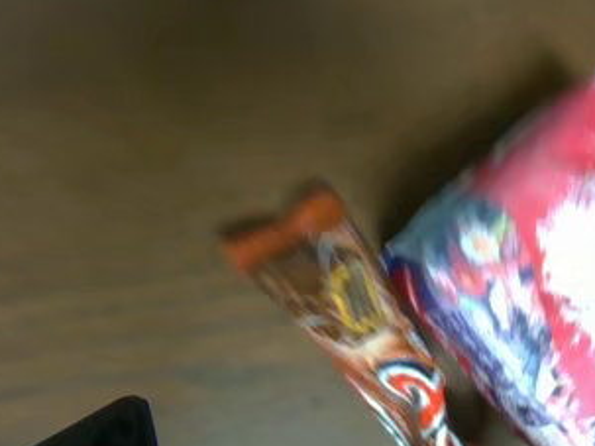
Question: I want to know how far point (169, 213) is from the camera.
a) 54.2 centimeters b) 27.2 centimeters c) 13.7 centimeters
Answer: b) 27.2 centimeters

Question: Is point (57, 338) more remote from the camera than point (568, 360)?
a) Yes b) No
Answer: a) Yes

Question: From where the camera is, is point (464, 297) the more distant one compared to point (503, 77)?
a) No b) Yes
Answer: a) No

